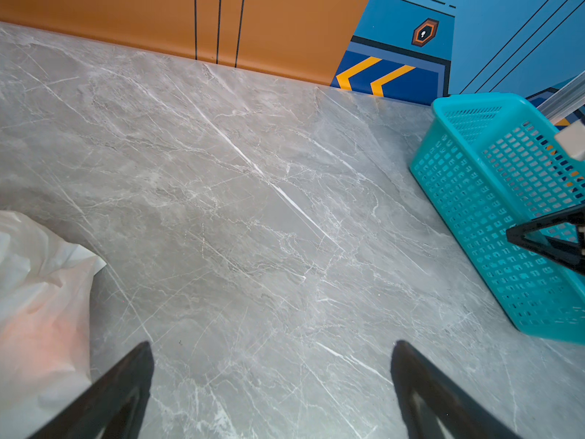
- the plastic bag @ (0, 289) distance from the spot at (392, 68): 64.7 cm
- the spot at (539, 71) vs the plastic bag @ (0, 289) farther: the spot at (539, 71)
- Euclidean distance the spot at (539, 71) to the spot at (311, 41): 54.1 cm
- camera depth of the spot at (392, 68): 52.6 cm
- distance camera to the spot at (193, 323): 24.1 cm
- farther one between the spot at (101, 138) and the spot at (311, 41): the spot at (311, 41)
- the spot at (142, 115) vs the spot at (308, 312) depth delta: 4.5 cm
